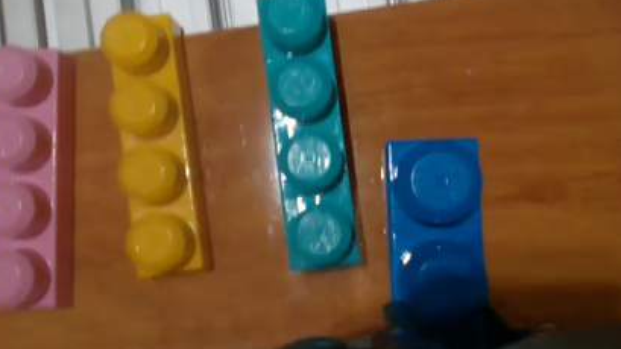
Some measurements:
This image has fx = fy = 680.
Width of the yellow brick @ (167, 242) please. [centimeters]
3.4 cm

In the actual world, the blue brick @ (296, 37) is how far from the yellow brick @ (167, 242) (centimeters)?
10.5 cm

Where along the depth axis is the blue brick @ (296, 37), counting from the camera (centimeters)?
28.9 cm

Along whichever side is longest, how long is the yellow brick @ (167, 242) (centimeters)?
11.7 cm

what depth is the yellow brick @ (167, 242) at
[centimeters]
30.0 cm

